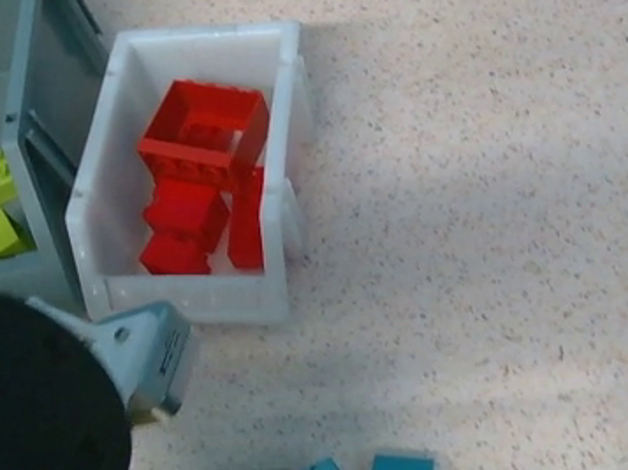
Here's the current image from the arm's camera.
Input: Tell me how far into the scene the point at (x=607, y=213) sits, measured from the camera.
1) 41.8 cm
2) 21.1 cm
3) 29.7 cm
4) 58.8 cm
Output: 1) 41.8 cm
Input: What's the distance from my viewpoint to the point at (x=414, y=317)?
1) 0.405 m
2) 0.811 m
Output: 1) 0.405 m
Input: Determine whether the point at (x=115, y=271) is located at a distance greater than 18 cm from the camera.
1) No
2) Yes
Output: 2) Yes
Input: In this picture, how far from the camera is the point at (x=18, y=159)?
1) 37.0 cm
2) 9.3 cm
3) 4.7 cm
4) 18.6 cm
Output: 1) 37.0 cm
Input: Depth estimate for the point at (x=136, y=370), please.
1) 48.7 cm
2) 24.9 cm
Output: 2) 24.9 cm
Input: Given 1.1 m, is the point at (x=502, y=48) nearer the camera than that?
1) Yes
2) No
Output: 1) Yes
